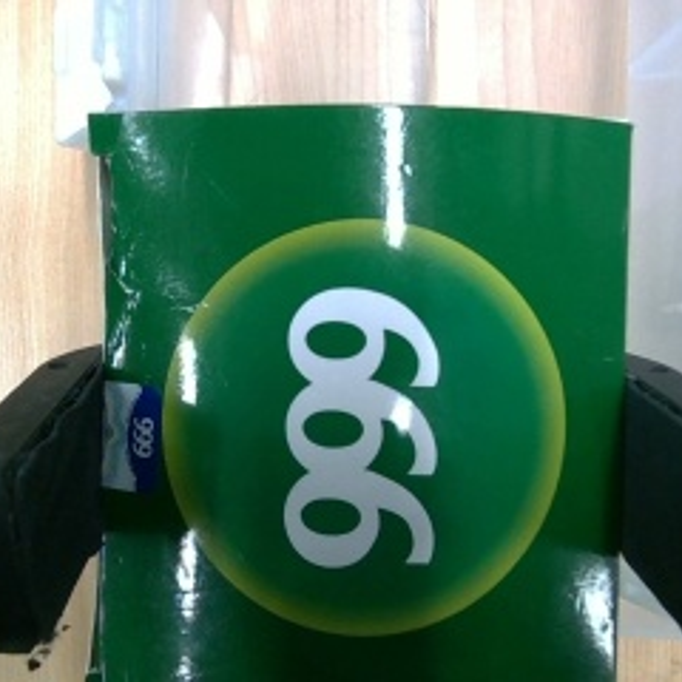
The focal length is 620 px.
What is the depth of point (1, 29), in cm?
25.2
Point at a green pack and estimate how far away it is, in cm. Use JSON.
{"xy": [365, 265], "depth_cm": 7.8}
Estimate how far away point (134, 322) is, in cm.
8.3
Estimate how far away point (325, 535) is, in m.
0.081
